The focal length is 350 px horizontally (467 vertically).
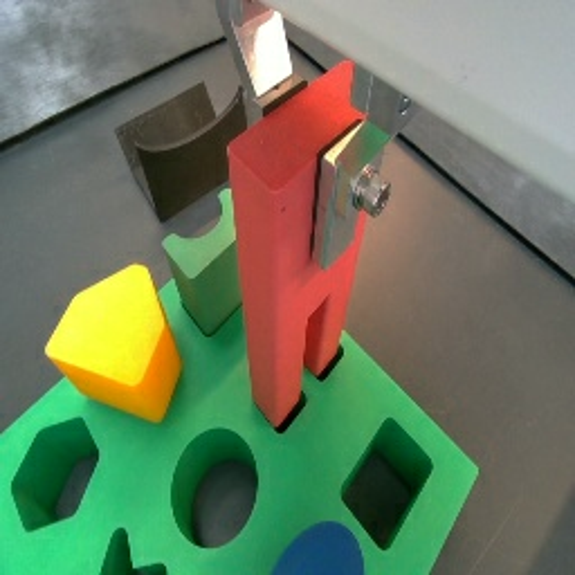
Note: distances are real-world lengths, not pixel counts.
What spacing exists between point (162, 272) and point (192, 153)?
0.10m

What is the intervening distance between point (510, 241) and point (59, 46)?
58.8 centimetres

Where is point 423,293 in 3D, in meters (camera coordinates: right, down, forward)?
(0.135, 0.002, 0.332)

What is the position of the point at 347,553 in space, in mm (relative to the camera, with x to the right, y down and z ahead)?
(28, 84, 148)

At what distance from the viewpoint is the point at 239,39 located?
115 millimetres

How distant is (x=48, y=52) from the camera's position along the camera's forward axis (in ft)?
1.53

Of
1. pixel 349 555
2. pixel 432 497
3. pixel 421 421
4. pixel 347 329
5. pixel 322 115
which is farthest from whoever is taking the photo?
pixel 347 329

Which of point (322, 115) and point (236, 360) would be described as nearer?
point (322, 115)

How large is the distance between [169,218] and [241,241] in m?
0.28

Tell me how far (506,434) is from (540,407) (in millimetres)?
36

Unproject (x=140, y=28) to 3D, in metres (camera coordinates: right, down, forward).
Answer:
(-0.206, -0.289, 0.512)

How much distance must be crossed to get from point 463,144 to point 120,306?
373 mm

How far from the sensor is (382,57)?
0.237 feet

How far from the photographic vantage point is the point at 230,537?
242mm

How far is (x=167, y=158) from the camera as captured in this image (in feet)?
1.15

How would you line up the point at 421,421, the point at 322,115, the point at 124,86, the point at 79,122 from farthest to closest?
1. the point at 124,86
2. the point at 79,122
3. the point at 421,421
4. the point at 322,115

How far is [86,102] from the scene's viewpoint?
1.615 ft

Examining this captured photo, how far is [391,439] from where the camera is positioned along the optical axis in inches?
9.50

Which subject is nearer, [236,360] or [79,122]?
[236,360]

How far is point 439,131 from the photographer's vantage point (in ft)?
1.33

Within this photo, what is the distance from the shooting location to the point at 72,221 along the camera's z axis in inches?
15.50

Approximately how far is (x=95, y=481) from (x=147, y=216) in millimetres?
235

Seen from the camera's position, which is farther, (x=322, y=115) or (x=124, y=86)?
(x=124, y=86)
